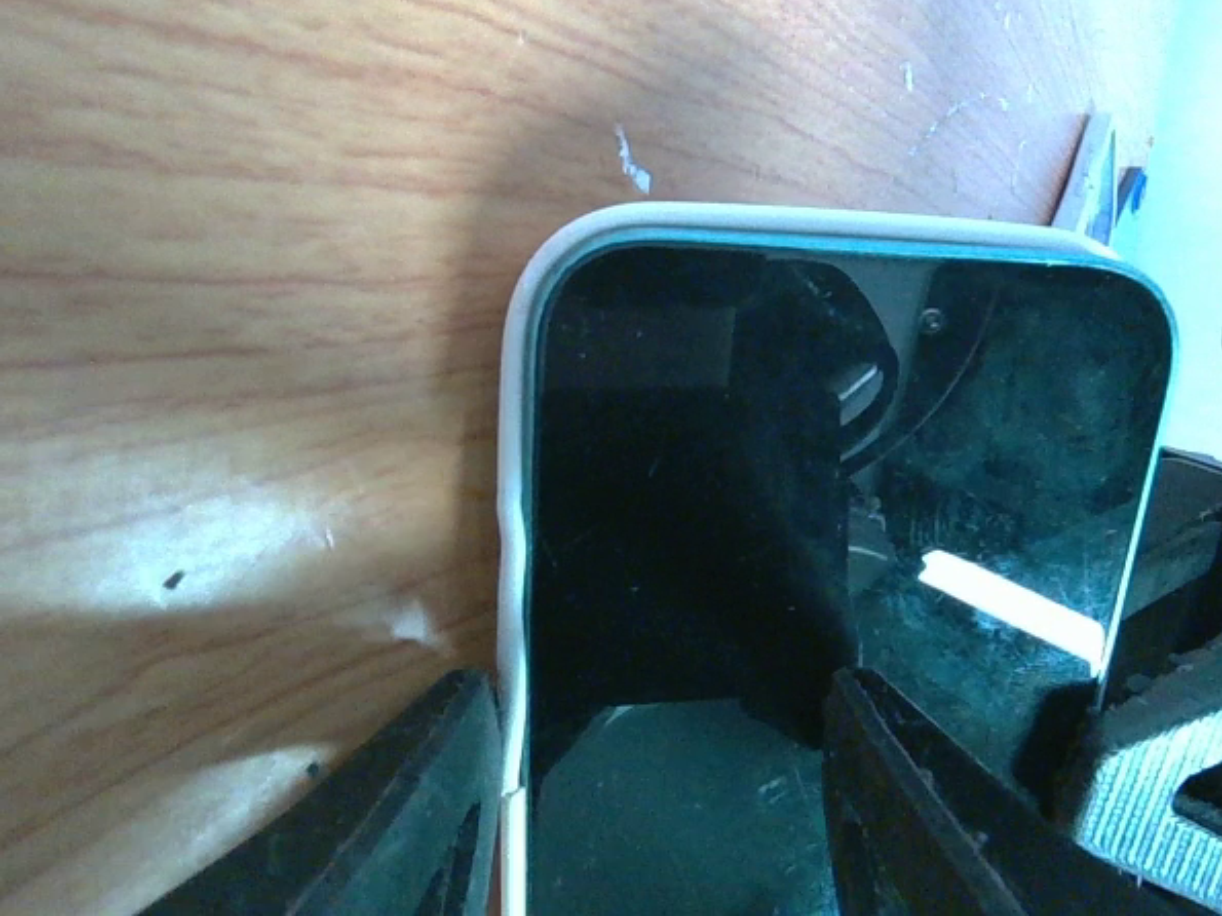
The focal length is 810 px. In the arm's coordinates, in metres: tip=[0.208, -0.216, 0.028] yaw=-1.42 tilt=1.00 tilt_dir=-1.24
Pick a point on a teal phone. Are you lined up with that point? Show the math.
Teal phone: pixel (680, 547)
Going straight down, the gripper lands at: (661, 720)
Error right in the picture ≈ 0.003 m
Error up in the picture ≈ 0.021 m
Picture right, in the arm's axes = (cos(yaw), sin(yaw)) = (cos(-1.42), sin(-1.42)) = (0.150, -0.989)
Picture up, in the arm's axes = (-sin(yaw), cos(yaw)) = (0.989, 0.150)
Move = error right * picture right + error up * picture up = 0.003 * (0.150, -0.989) + 0.021 * (0.989, 0.150) = (0.021, 0.000) m
Goal = tip + move = (0.208, -0.216) + (0.021, 0.000) = (0.229, -0.216) m
Distance to move = sqrt(0.021^2 + 0.000^2) = 0.021 m
Lined up (within 0.02 m)? 0.021 >= 0.02, so no
